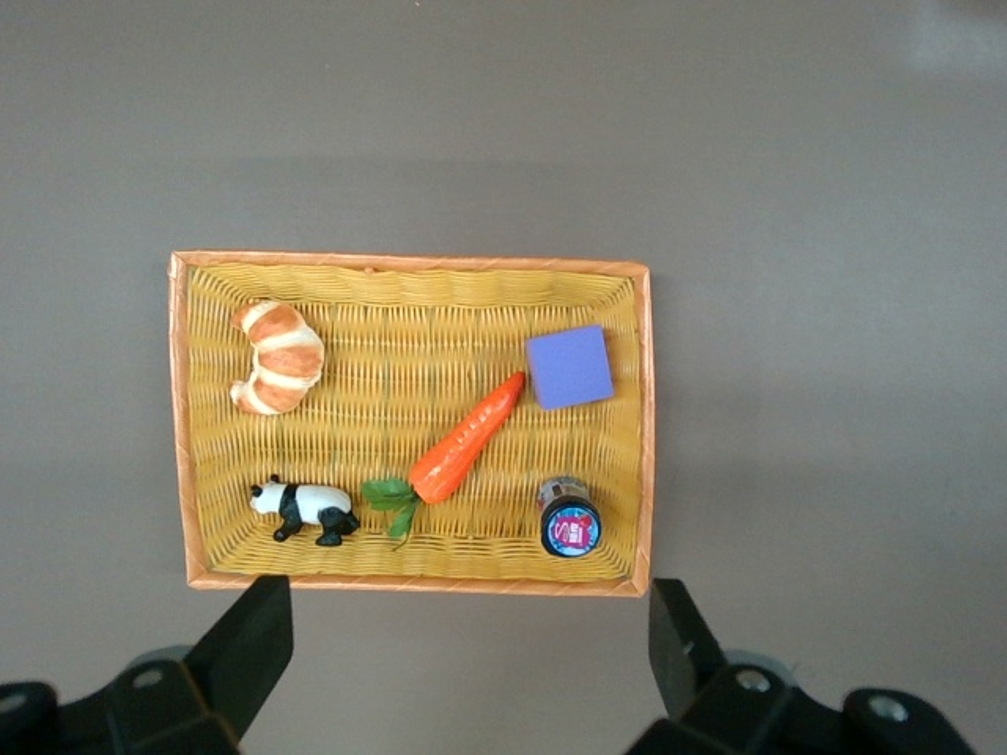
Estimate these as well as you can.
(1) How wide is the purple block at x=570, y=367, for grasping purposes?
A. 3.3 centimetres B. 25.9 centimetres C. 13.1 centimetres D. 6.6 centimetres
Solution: D
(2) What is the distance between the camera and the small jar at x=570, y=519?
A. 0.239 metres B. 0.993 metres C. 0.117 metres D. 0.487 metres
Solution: D
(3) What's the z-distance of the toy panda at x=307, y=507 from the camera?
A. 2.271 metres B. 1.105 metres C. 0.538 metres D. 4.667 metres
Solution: C
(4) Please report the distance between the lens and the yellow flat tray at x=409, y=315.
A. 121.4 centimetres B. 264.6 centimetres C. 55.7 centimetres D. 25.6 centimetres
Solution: C
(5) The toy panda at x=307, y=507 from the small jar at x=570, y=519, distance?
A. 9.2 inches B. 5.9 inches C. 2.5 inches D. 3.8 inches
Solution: A
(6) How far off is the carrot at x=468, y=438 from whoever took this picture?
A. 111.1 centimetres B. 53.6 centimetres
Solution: B
